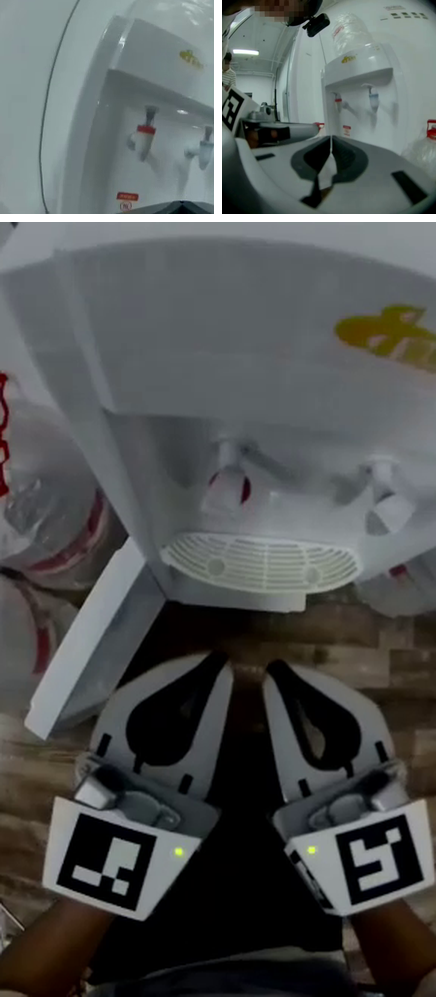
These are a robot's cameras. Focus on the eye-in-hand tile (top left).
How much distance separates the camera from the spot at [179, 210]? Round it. I'd say 3 inches.
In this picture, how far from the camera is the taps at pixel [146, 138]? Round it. It's 9 inches away.
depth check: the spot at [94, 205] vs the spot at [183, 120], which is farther The spot at [183, 120], by depth.
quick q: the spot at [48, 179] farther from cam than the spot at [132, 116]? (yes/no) Yes
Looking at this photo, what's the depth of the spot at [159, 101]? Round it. It's 9 inches away.
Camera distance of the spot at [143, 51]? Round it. It's 8 inches away.
